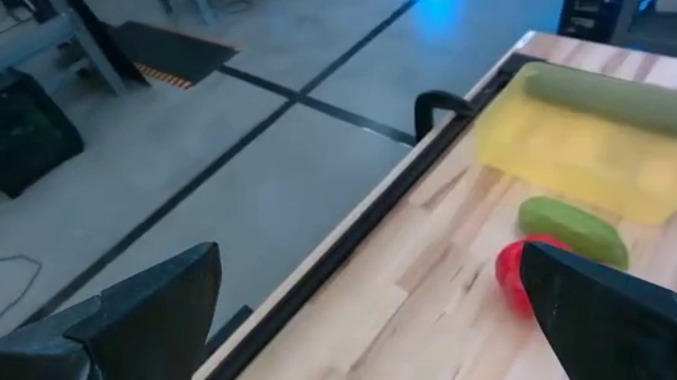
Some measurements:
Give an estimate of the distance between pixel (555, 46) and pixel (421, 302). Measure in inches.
approximately 22.2 in
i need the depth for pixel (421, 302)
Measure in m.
approximately 0.490 m
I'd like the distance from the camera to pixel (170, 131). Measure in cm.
approximately 241.6 cm
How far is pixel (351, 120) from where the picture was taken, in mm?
approximately 2166 mm
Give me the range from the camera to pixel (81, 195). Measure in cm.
approximately 217.9 cm
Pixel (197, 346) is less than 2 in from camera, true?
no
